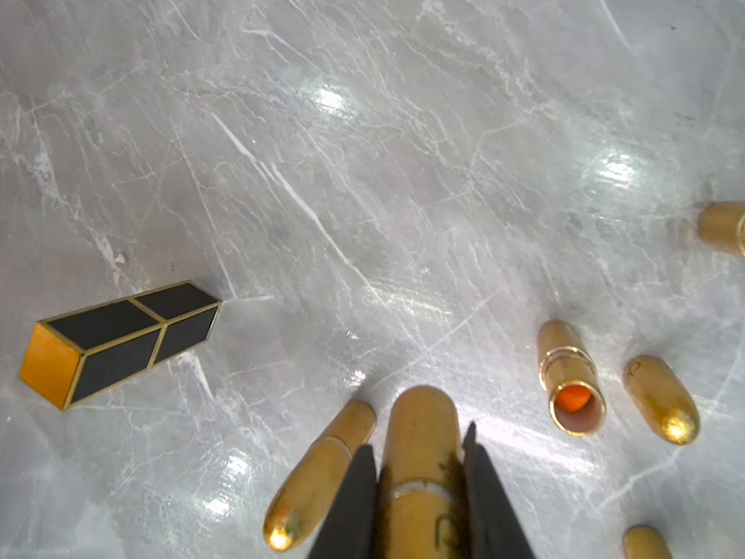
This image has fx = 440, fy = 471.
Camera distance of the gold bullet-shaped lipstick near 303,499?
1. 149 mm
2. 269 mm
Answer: 1
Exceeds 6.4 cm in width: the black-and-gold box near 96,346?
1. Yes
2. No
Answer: 2
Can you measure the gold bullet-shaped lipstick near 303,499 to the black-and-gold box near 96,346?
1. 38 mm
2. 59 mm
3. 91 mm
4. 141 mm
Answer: 3
